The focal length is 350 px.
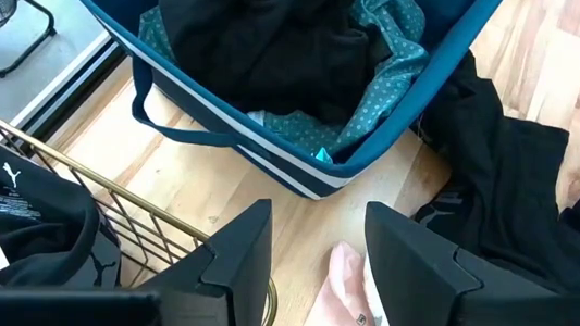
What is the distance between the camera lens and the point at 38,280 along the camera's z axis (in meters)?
0.189

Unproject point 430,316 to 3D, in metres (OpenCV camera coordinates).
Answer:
(0.027, 0.030, 0.068)

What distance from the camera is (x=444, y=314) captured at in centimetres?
6.3

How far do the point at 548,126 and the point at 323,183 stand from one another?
27.9 centimetres

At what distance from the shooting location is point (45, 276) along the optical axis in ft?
0.622

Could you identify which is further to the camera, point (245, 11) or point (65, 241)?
point (245, 11)

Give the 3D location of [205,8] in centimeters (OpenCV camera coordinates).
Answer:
(-5.9, -10.8, 24.4)

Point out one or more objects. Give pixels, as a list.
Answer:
- blue bin (263,153)
- wire basket (78,186)

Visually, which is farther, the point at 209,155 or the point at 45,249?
the point at 209,155

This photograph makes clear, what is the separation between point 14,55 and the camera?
4.522 feet

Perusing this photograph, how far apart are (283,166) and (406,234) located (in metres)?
0.189

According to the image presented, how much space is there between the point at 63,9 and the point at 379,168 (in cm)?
169.9

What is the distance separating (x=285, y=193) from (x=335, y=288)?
99 millimetres

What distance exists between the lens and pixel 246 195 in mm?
331

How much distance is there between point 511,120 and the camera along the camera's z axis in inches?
14.44

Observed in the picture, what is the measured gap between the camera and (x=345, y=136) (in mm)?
298

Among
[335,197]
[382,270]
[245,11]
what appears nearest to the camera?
[382,270]

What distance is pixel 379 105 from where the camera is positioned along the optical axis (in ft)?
0.962
